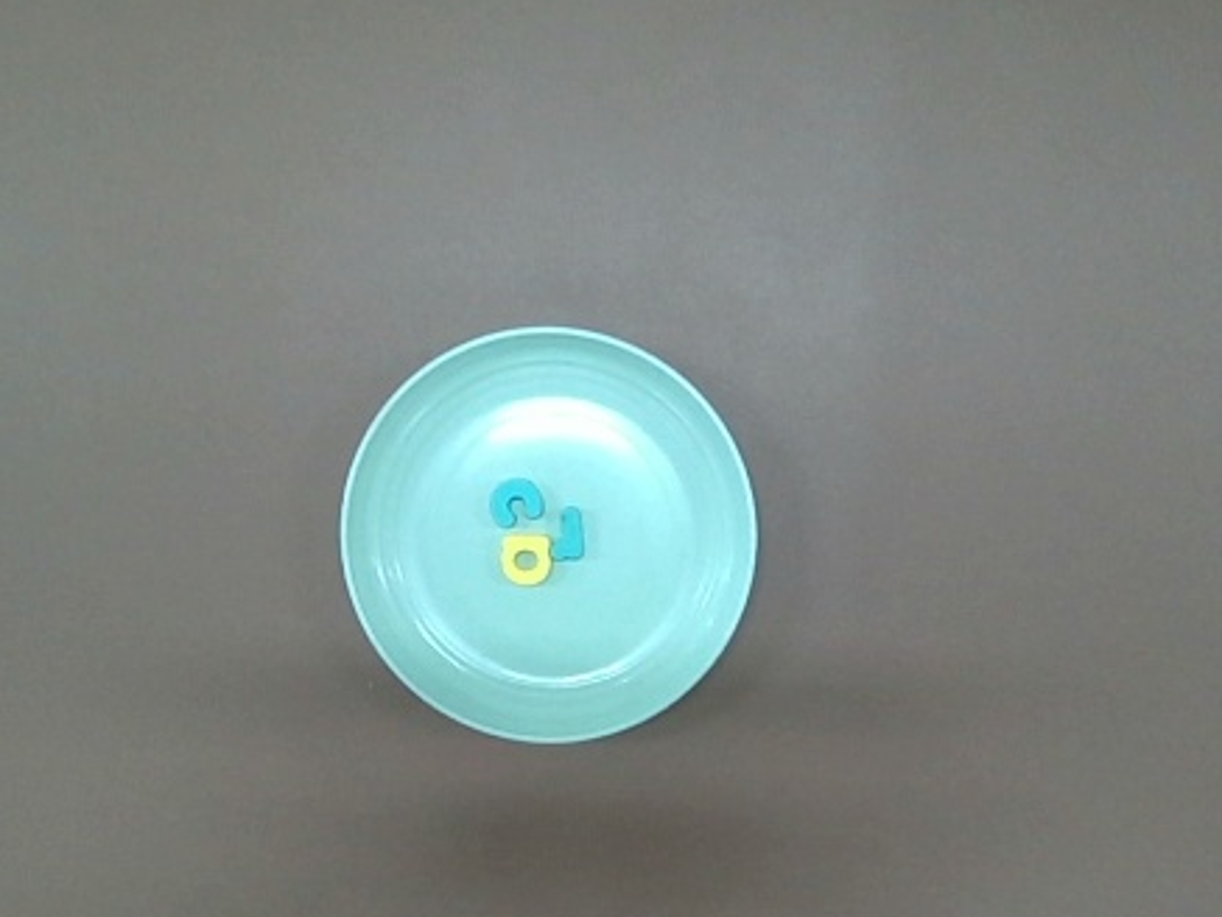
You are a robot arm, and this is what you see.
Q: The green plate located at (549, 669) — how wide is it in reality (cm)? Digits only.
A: 19.6
